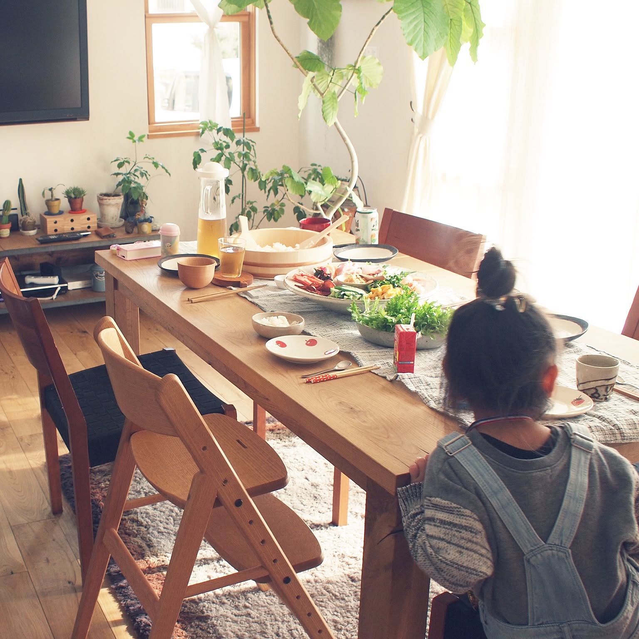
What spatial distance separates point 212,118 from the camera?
14.8 ft

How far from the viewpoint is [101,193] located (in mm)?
4367

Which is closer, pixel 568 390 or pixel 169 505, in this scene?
pixel 568 390

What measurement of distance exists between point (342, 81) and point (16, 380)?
2.34 m

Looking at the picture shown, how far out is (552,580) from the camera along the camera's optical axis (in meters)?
1.13

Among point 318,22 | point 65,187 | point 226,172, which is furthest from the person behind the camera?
point 65,187

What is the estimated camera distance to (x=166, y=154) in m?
4.52

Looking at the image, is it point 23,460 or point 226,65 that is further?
point 226,65

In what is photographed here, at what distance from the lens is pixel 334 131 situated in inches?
182

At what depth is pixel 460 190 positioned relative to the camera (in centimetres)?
372

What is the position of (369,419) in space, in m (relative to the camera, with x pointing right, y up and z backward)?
(0.09, -0.18, -1.42)

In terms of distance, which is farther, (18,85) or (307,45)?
(307,45)

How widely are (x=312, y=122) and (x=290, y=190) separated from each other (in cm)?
111

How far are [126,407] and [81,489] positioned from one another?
584 millimetres

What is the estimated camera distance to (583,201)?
10.2 ft

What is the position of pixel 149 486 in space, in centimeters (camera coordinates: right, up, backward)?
(-57, -56, -256)

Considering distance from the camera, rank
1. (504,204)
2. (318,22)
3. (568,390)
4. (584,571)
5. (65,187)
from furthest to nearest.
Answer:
1. (65,187)
2. (504,204)
3. (318,22)
4. (568,390)
5. (584,571)

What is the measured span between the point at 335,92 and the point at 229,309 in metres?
1.38

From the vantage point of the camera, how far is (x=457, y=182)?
3738mm

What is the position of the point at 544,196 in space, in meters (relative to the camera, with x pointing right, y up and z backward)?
(0.96, 0.52, -3.26)

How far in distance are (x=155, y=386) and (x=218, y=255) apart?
3.99 feet

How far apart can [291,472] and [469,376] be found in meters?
1.54

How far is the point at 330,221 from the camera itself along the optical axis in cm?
273
